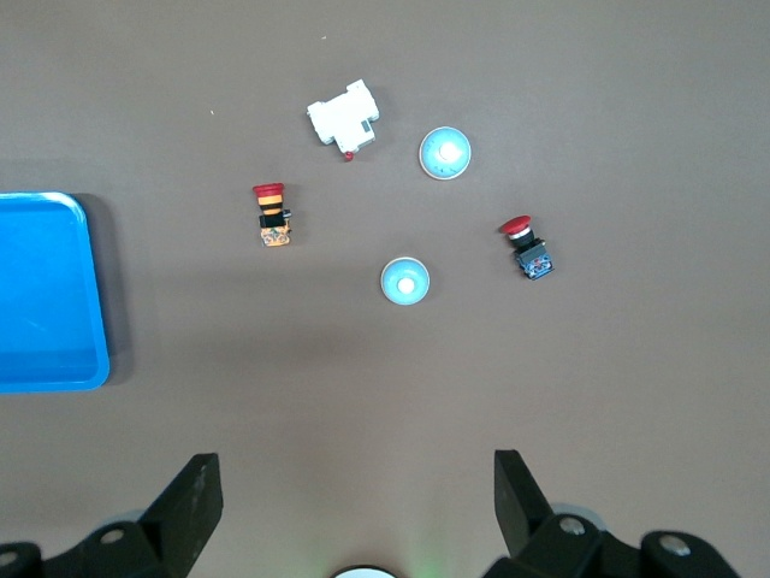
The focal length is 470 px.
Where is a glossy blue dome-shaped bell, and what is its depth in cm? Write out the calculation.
Pixel: (445, 149)
Edge pixels: (439, 127), (450, 178)
Apparent size = √((450 - 439)² + (178 - 127)²) = 52 px
Real size ≈ 6.2 cm
Depth = focal length × real size / apparent size = 470 × 6.2 / 52 = 56.0 cm
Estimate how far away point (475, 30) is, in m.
0.562
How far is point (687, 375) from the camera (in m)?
0.644
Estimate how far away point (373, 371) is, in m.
0.647
